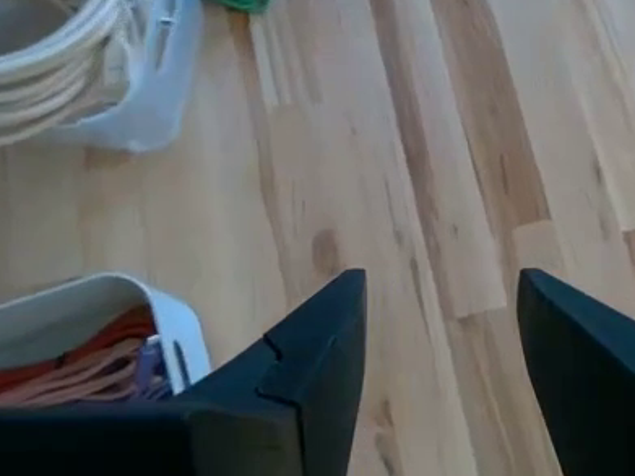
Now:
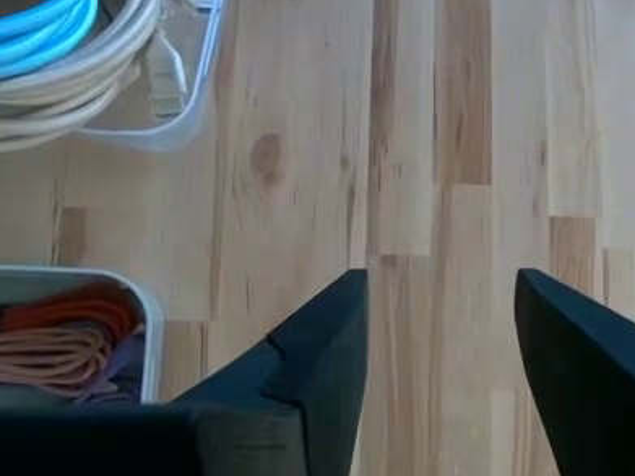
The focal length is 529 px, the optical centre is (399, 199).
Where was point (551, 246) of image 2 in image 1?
[633, 263]
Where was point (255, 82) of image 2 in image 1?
[298, 187]
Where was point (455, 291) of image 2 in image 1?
hidden
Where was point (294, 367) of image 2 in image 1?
on the gripper
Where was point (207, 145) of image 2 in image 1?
[270, 258]
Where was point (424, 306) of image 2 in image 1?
[516, 358]
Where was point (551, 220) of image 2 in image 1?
[625, 236]
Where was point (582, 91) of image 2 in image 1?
[620, 94]
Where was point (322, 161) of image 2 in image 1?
[378, 243]
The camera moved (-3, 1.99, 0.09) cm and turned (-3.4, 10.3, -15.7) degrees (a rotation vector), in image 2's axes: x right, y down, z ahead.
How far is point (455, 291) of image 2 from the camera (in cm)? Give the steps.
In image 1: hidden, so can't triangulate
Estimated depth ≈ 35.3 cm
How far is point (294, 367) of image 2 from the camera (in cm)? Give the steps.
In image 1: it moves with the camera, so can't triangulate
Estimated depth ≈ 6.6 cm
